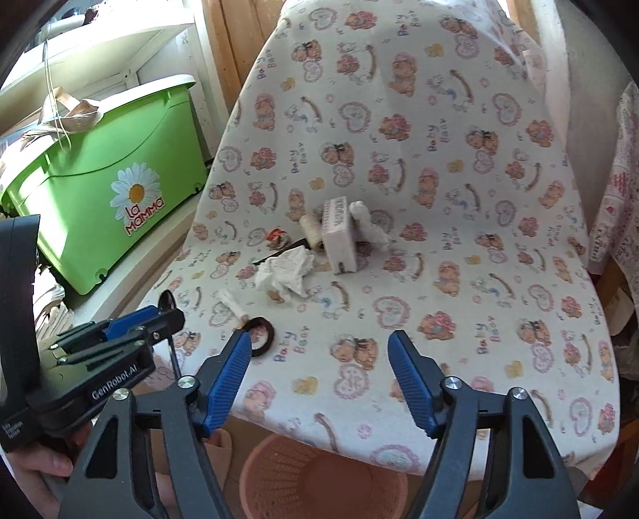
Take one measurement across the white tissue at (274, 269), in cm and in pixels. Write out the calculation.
Actual size ≈ 4.9 cm
Endpoints: (258, 266), (303, 275)
Size in the image = √((303 − 258)² + (275 − 266)²) = 46 px
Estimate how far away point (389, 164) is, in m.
0.246
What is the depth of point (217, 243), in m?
0.343
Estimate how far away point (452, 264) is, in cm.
23.0
